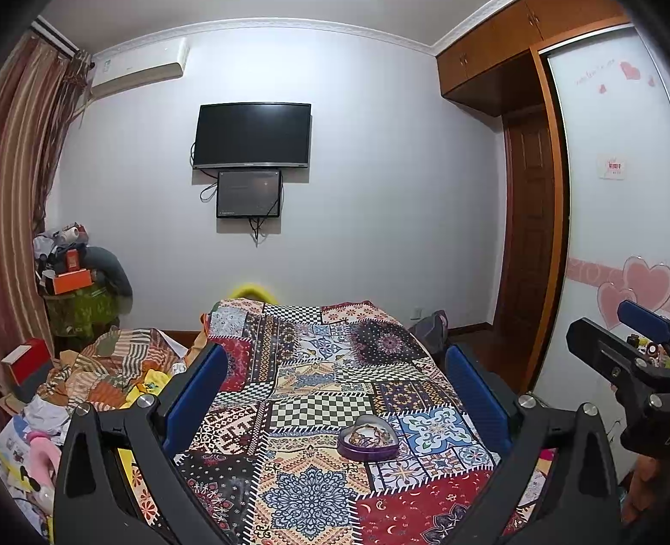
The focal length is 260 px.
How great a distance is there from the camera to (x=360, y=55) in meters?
1.476

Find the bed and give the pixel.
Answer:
[319, 380]

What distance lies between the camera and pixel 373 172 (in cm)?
168.5

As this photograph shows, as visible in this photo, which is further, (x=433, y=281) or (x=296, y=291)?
(x=433, y=281)

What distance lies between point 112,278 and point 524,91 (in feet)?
10.290

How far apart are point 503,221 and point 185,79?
2.809m

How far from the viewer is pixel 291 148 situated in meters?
1.477

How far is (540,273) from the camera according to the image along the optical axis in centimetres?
157.3

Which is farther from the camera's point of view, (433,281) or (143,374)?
(433,281)

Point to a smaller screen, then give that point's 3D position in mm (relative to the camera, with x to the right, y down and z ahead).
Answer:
(249,193), at (-516, -471, 1468)

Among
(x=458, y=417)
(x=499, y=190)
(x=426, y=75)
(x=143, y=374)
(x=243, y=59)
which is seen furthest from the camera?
(x=499, y=190)

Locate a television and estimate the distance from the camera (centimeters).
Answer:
(253, 135), 140.3 centimeters

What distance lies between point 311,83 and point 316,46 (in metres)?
0.367

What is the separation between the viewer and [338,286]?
1.794 meters

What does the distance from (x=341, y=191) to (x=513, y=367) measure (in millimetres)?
1822

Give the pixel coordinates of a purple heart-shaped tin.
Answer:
[369,438]

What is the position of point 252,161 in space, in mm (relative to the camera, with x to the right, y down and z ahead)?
(-498, -669, 1436)

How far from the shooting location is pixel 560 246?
895mm

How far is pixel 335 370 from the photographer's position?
2.353 feet

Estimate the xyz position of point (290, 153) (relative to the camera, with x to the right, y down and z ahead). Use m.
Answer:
(-0.271, -0.726, 1.484)

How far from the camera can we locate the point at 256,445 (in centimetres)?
37.0

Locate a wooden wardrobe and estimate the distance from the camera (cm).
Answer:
(529, 234), 168.0 cm
